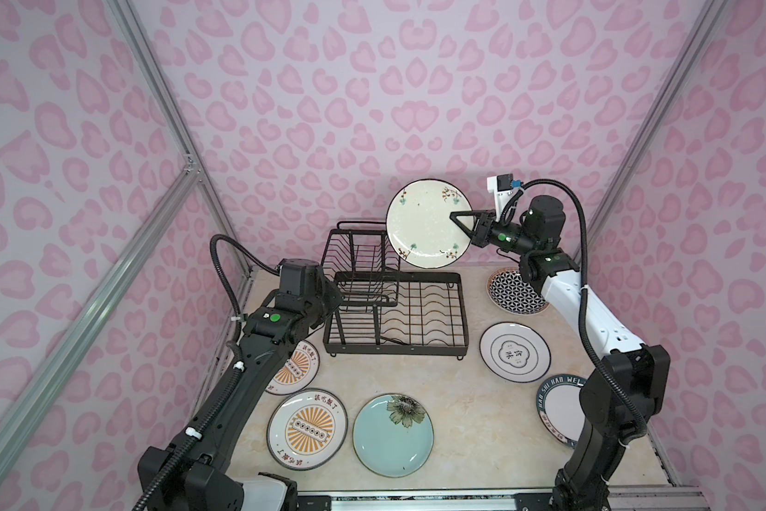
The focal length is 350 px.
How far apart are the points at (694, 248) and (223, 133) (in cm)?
118.1
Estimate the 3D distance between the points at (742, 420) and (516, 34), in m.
0.931
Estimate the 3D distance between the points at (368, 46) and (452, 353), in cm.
78.3
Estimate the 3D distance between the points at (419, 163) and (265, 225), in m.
0.539
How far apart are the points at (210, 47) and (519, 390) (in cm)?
111.1
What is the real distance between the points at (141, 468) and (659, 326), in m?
1.109
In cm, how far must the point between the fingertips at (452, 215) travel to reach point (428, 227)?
5.9
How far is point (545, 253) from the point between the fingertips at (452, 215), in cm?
22.0
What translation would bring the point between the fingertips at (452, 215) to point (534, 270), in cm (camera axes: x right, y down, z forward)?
13.2, 13.1, -12.9
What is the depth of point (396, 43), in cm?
77.5
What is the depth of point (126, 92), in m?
0.733
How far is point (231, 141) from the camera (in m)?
0.925
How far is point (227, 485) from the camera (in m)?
0.416
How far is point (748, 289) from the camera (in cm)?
68.0
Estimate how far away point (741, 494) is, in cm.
69.0
